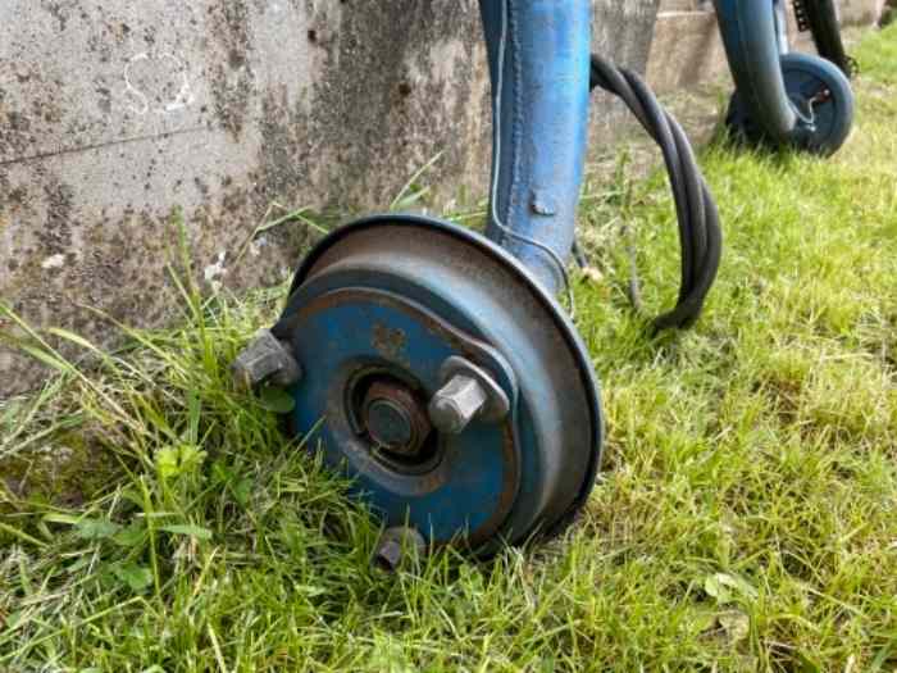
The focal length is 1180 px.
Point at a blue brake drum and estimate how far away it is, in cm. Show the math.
Location: (404, 350)
Edges: (324, 240), (565, 522)
Size in the image = sqrt((565 - 324)^2 + (522 - 240)^2) = 371 px
Actual size: about 24.5 cm
Distance = focal length * actual size / size in the image = 1180 * 24.5 / 371 = 77.9 cm
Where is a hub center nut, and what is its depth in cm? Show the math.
Location: (395, 418)
Edges: (373, 383), (418, 453)
Size in the image = sqrt((418 - 373)^2 + (453 - 383)^2) = 83 px
Actual size: about 5.6 cm
Distance = focal length * actual size / size in the image = 1180 * 5.6 / 83 = 79.6 cm
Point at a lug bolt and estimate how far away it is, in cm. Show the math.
Location: (465, 398)
Edges: (427, 409), (499, 386)
Size in the image = sqrt((499 - 427)^2 + (409 - 386)^2) = 76 px
Actual size: about 4.7 cm
Distance = focal length * actual size / size in the image = 1180 * 4.7 / 76 = 73.0 cm
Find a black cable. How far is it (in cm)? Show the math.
Location: (684, 195)
Edges: (636, 74), (700, 313)
Size in the image = sqrt((700 - 636)^2 + (313 - 74)^2) = 247 px
Actual size: about 21.5 cm
Distance = focal length * actual size / size in the image = 1180 * 21.5 / 247 = 102.7 cm
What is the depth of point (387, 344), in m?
0.776
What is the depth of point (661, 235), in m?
1.355
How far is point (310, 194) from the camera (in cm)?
103.8
